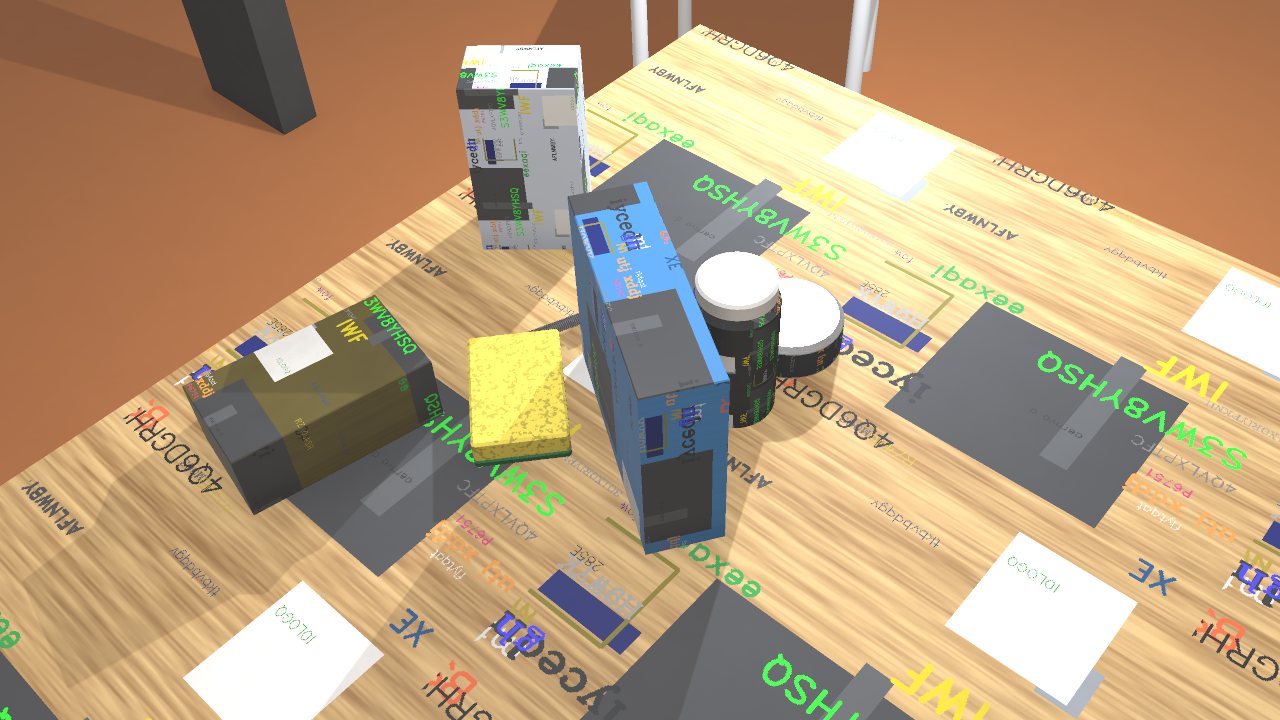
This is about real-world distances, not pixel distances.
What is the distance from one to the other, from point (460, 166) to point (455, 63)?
36.0 cm

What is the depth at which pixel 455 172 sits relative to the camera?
2.296m

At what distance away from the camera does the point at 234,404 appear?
0.853m

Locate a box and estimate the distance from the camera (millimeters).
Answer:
[524,141], 962 millimeters

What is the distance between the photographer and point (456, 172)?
229.6cm

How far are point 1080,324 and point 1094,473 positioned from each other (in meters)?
0.153

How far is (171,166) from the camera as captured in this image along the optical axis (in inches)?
92.06

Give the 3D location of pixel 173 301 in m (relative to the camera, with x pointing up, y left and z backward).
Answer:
(0.101, 0.809, -2.075)

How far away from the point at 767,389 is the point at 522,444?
18.3 cm

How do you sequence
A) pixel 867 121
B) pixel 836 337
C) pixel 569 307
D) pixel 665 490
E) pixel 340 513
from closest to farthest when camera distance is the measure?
pixel 665 490 < pixel 340 513 < pixel 836 337 < pixel 569 307 < pixel 867 121

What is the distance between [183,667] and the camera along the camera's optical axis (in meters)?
0.780

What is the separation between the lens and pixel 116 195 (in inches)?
89.84

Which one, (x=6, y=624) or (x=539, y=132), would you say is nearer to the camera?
(x=6, y=624)

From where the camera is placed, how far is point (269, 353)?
0.887 meters

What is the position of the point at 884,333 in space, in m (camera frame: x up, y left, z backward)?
(0.021, -0.197, -0.964)

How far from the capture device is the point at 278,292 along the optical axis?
2.082m

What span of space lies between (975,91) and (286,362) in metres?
1.884

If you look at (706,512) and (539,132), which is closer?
(706,512)
